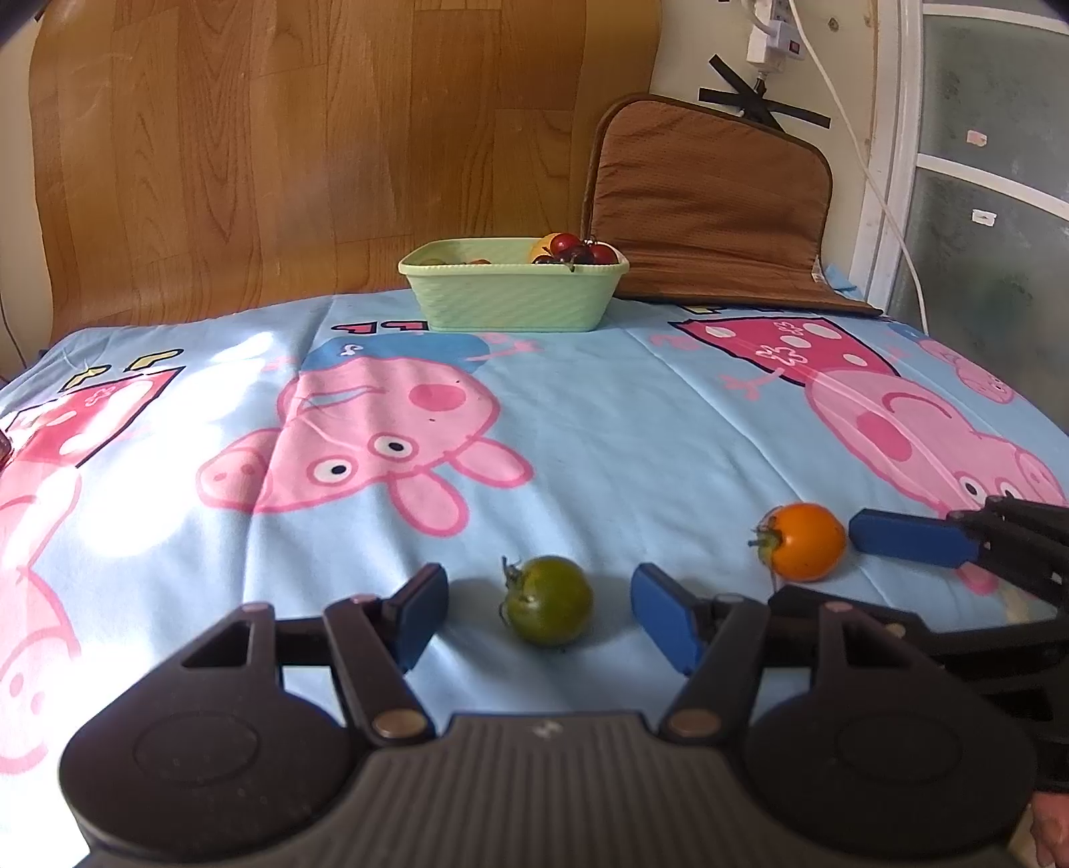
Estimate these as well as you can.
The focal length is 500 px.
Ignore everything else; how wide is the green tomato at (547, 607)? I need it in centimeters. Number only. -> 2.6
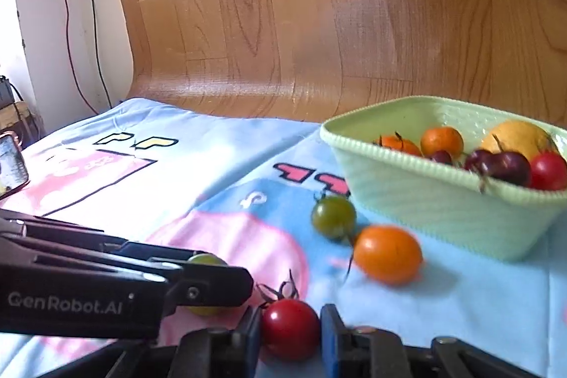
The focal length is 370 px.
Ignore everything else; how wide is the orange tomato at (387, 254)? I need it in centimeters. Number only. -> 3.6
